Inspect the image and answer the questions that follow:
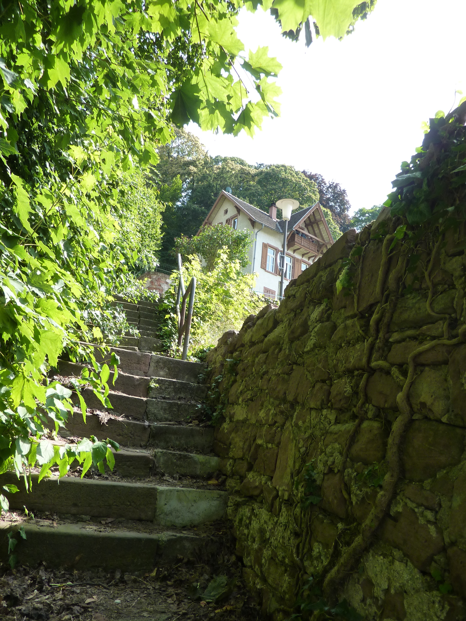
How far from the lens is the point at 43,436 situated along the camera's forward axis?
2.44 metres

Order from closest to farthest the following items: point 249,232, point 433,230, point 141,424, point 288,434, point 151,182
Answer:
point 433,230, point 288,434, point 141,424, point 151,182, point 249,232

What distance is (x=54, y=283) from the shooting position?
65.7 inches

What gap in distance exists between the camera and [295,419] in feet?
6.70

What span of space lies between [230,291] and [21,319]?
505 centimetres

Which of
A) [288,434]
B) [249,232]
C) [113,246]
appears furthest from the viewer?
[249,232]

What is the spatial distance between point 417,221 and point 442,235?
89 mm

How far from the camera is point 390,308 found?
1432 mm

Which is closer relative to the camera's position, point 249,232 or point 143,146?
point 143,146

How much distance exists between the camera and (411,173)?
1321 mm

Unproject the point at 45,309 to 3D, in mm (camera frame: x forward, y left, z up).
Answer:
(1421, 656, 3)

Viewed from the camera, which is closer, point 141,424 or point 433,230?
point 433,230

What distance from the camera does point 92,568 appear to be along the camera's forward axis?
82.2 inches

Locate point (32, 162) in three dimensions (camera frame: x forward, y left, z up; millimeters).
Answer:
(2184, 1076, 796)

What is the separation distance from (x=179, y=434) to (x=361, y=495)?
1.94 m

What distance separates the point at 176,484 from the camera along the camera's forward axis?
2.64 metres

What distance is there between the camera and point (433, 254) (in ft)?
4.17

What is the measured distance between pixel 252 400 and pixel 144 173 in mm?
5135

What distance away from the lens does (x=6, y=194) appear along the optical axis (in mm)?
1716

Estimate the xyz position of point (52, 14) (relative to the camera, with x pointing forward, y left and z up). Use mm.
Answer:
(1209, 535, 878)

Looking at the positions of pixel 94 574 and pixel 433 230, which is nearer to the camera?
pixel 433 230

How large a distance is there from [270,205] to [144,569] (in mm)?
21419

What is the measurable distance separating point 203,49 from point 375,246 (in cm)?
113
